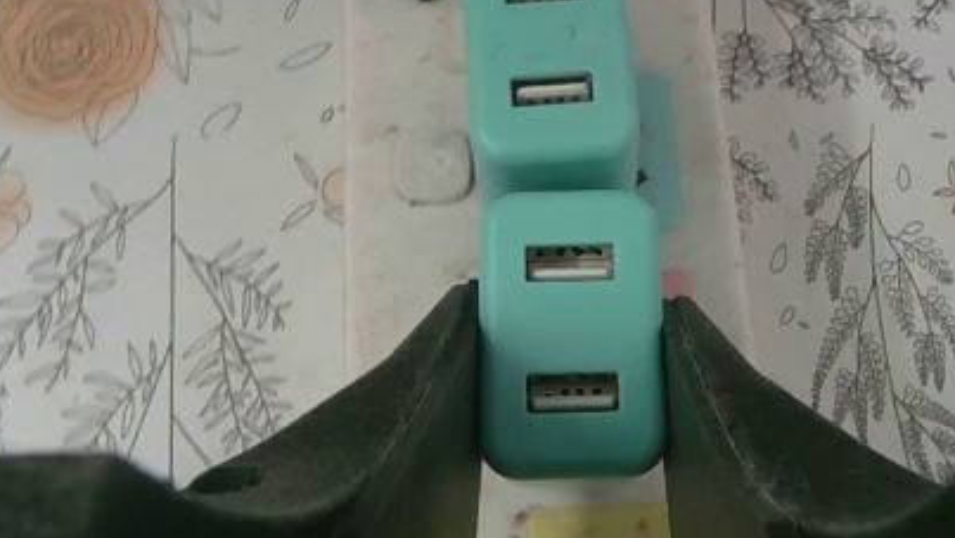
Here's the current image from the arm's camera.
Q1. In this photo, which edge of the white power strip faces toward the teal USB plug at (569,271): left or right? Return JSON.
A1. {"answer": "right"}

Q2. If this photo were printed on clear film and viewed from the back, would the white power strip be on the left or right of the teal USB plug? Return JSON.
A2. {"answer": "right"}

